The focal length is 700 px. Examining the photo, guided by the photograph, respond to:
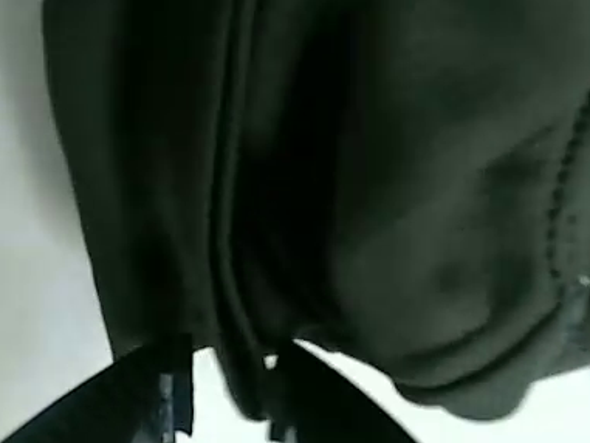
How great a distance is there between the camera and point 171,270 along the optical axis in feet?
0.41

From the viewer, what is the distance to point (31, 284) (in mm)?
125

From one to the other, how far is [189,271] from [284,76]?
0.124 feet

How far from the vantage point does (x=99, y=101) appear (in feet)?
0.36

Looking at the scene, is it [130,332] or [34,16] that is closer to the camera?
[34,16]

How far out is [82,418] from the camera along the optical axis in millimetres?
103

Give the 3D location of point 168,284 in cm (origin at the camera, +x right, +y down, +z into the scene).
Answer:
(-2.3, 1.1, 12.5)

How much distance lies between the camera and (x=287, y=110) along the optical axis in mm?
112

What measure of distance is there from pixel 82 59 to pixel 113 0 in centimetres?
1.0

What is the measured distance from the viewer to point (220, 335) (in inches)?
4.82

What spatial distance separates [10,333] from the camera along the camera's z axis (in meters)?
0.13

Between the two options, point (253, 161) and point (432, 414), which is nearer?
point (253, 161)

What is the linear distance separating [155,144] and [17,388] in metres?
0.06

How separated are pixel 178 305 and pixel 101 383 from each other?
0.02 meters

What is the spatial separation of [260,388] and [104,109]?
5.5 centimetres

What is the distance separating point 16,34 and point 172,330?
58 millimetres

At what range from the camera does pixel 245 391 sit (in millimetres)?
123

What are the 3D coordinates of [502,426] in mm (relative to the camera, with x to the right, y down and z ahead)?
(41, 41, 142)

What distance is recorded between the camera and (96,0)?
0.10 m

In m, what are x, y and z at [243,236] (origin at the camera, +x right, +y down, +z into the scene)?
(-0.009, 0.003, 0.121)

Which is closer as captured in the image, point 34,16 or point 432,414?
point 34,16
